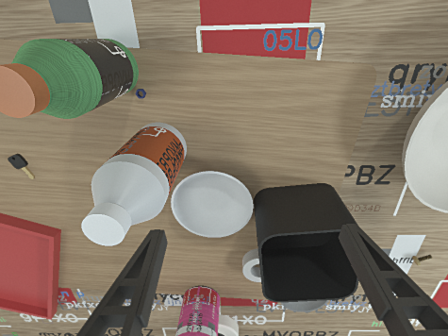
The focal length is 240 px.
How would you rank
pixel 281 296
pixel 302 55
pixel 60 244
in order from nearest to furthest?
1. pixel 302 55
2. pixel 281 296
3. pixel 60 244

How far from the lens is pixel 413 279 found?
0.400 meters

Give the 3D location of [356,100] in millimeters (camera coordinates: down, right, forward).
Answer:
(-76, 148, 264)

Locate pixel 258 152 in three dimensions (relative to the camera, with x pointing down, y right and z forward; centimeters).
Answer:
(-2.0, 4.4, 30.0)

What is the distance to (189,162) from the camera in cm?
31.2

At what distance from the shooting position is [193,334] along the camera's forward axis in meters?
0.356

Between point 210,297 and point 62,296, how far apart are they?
0.290 metres

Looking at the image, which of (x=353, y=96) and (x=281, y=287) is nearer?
(x=353, y=96)

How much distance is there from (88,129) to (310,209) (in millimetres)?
282

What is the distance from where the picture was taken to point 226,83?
0.262 metres

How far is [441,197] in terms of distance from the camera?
286 mm

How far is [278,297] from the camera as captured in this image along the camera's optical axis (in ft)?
1.002

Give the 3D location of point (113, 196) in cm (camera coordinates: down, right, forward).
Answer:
(2.1, -8.3, 18.3)

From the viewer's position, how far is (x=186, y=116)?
283 millimetres

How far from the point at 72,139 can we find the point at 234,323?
43.5cm

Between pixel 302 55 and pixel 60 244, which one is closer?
pixel 302 55

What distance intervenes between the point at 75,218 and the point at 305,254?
34.9cm

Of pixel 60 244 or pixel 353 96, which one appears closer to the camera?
pixel 353 96

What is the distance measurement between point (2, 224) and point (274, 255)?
1.321 feet

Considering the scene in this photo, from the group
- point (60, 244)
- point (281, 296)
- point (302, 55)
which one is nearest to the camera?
point (302, 55)

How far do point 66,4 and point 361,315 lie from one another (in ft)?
2.123

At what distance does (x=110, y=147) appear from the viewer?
30.7cm

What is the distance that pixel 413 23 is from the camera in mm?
227
